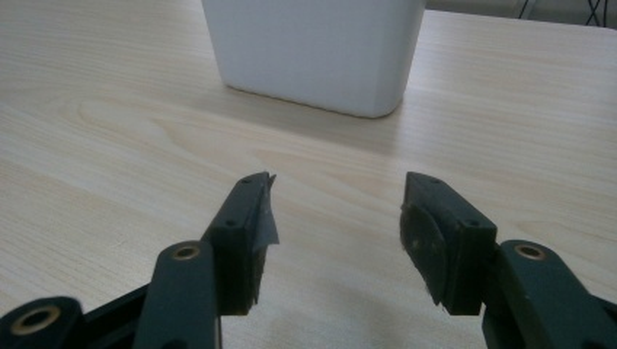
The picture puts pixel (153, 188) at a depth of seventeen centimetres.
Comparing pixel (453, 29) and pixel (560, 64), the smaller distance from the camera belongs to pixel (560, 64).
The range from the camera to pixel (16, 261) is fourteen centimetres.
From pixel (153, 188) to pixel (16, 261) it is six centimetres.
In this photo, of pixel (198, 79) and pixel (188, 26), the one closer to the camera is pixel (198, 79).
